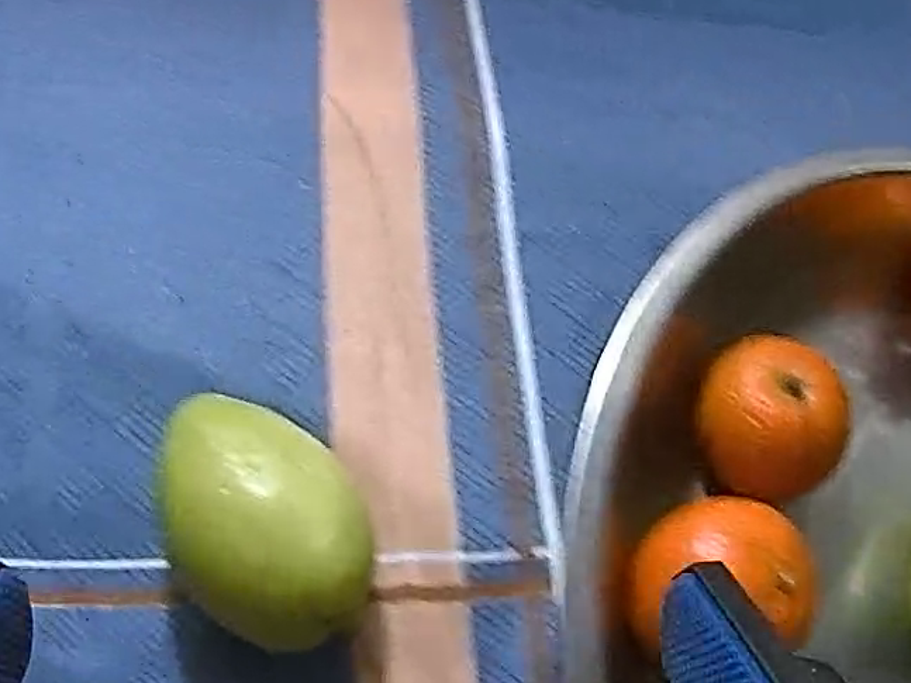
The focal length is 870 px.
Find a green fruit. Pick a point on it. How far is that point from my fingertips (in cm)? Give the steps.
Where the fingertips would meet: pixel (346, 575), depth: about 12.9 cm
Green fruit: pixel (269, 540), depth: about 14.8 cm
Forward = object depth - fingertip depth = 14.8 - 12.9 = 1.9 cm
Right of the fingertips: about -1.3 cm
Down from the fingertips: about -0.1 cm
Straight-line distance = sqrt(forward^2 + right^2 + down^2) = sqrt(1.9^2 + (-1.3)^2 + (-0.1)^2) = 2.3 cm
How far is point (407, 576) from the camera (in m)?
0.174
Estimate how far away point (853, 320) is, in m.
0.201
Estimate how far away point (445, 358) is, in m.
0.196
